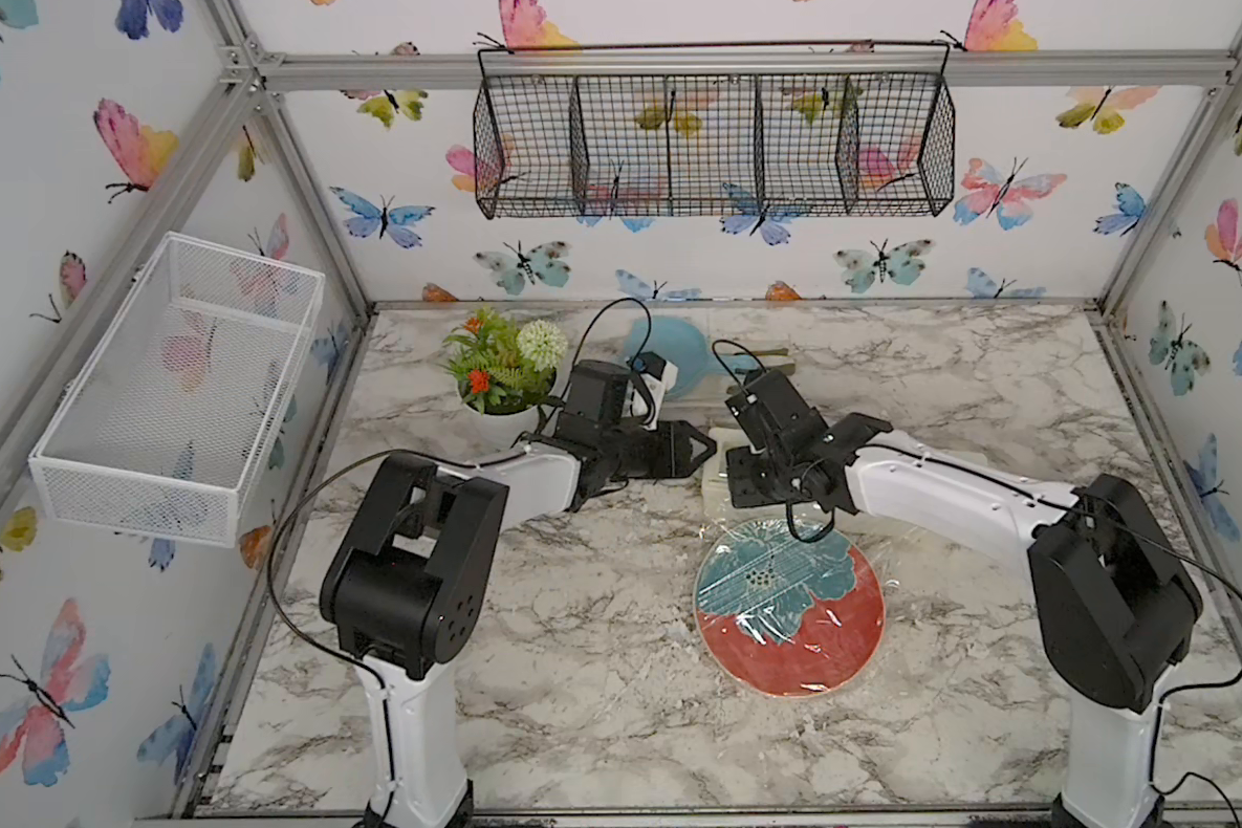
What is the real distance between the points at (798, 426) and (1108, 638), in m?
0.31
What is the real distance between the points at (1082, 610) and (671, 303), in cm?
87.3
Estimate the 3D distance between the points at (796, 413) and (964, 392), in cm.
49.3
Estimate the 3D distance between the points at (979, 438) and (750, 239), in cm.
43.4
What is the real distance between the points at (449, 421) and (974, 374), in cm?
75.2
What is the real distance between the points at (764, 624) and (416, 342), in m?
0.67
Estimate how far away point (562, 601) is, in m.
0.93
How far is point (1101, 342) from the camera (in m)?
1.22
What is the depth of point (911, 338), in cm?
119.6
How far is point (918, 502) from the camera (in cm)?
60.4
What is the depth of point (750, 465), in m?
0.85
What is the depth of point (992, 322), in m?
1.22
